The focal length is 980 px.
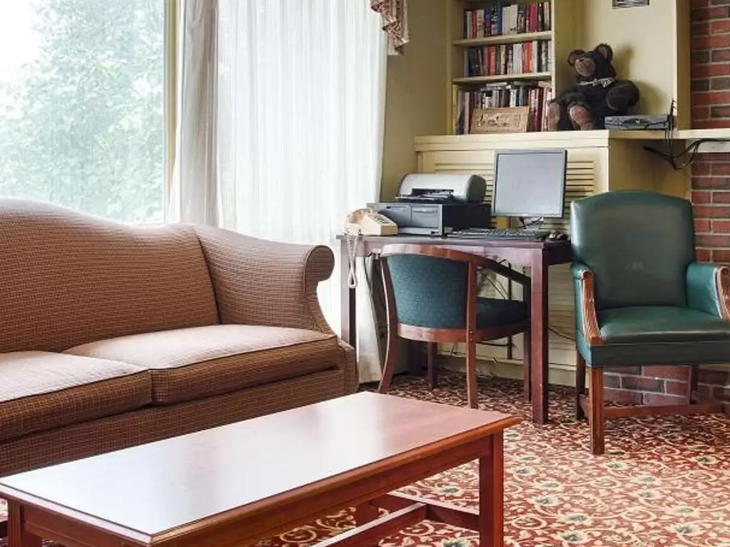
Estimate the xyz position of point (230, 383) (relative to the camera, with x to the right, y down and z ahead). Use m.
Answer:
(-0.39, 0.33, 3.08)

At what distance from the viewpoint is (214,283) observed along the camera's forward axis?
373 centimetres

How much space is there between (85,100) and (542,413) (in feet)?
6.97

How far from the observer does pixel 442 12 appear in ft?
16.6

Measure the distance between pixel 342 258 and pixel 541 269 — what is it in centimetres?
101

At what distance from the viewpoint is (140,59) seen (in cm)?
388

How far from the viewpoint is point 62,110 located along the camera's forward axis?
3663 mm

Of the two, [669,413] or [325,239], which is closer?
[669,413]

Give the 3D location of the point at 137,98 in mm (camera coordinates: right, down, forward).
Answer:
(-864, -680, 3878)

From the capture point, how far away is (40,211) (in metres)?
3.39

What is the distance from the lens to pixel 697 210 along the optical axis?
4442 mm

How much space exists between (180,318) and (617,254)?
5.65 feet

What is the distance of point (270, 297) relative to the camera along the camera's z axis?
140 inches

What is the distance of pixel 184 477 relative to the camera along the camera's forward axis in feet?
6.70

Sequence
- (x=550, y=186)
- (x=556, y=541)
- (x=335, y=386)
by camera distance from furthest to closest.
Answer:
(x=550, y=186)
(x=335, y=386)
(x=556, y=541)

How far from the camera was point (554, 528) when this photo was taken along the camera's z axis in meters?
2.77

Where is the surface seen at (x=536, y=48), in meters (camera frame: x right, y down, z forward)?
(0.86, -1.13, 4.76)

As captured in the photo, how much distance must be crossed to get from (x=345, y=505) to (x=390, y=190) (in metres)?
2.99

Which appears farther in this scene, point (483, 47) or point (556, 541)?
point (483, 47)

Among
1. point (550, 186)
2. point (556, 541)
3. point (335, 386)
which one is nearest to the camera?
point (556, 541)

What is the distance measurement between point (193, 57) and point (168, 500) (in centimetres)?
241

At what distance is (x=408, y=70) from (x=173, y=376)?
2475mm

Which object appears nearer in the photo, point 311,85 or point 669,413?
point 669,413
